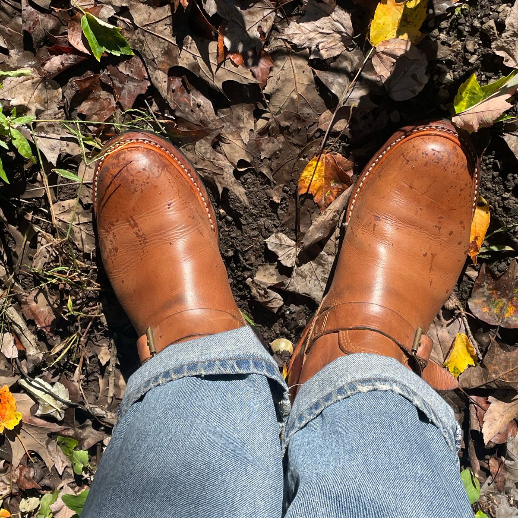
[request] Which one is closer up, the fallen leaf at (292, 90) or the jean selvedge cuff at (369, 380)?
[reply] the jean selvedge cuff
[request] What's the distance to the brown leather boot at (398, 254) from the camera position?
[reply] 52.0 cm
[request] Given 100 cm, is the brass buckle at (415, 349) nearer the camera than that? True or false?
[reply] true
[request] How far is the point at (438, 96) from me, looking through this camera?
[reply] 51.1 cm
